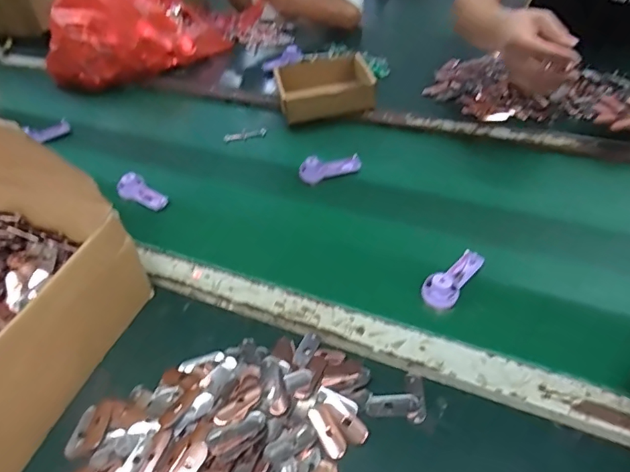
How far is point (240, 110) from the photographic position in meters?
0.91

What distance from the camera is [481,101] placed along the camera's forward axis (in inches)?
33.51

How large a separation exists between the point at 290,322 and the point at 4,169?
1.145 ft

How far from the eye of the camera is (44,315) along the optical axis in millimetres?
444

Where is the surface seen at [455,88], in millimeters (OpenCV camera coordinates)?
(256, -268, 888)

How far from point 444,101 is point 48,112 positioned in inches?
33.88

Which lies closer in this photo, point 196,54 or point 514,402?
point 514,402

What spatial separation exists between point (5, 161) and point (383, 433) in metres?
0.46

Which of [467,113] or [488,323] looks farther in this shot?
[467,113]

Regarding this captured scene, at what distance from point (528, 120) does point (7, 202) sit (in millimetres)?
769

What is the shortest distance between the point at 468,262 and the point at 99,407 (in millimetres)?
439

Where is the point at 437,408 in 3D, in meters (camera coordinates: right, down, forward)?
(0.117, 0.165, 0.468)

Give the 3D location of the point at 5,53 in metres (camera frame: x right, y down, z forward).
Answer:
(-0.746, -0.440, 1.179)

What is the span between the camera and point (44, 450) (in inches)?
18.62

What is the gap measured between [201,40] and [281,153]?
1.393 ft

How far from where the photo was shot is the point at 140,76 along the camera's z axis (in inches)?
39.80

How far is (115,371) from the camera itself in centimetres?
52.5

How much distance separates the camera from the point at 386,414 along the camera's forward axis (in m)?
0.47

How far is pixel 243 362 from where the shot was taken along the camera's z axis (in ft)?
1.68

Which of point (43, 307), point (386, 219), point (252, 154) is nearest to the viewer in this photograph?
point (43, 307)

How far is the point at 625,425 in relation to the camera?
1.429ft

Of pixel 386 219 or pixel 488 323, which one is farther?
pixel 386 219

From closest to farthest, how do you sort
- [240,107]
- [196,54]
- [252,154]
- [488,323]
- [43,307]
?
[43,307]
[488,323]
[252,154]
[240,107]
[196,54]
